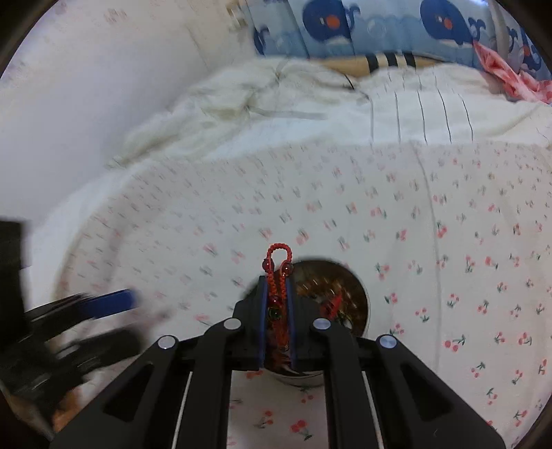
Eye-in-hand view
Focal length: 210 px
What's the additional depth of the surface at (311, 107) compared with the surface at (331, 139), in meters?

0.121

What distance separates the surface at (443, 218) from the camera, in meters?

0.172

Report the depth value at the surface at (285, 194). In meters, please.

0.291

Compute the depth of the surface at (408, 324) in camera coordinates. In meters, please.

0.132

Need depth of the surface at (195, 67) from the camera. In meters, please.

0.677

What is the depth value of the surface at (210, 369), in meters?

0.054

